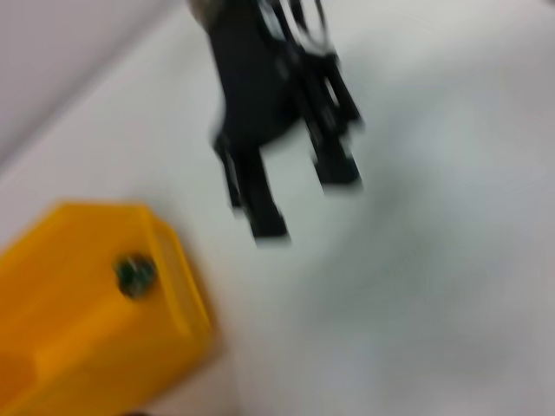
<question>Is it the surface at column 200, row 222 or the surface at column 466, row 192 that's closer to the camera?</question>
<answer>The surface at column 466, row 192</answer>
<question>What's the camera depth reading for the surface at column 170, row 62?</question>
<answer>0.593 meters</answer>
<question>depth from camera for the surface at column 551, row 192</question>
<answer>0.332 meters</answer>
<question>Checking: how far is the surface at column 118, row 228 from my camera right now?</question>
<answer>0.456 meters</answer>
<question>Any idea how far the surface at column 406, row 220 is from the surface at column 466, row 192?</question>
<answer>0.044 meters</answer>
<question>What's the z-distance of the surface at column 406, row 220 from the camera?</question>
<answer>0.375 meters</answer>
<question>Tell me the distance between the camera and the surface at column 141, row 400.</question>
<answer>0.429 meters</answer>
